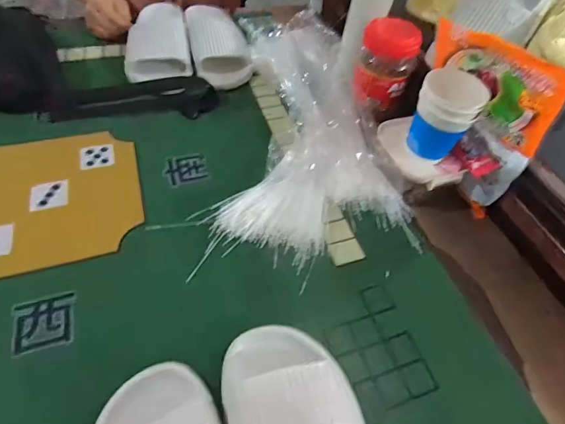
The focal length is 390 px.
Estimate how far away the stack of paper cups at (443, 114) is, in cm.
47.4
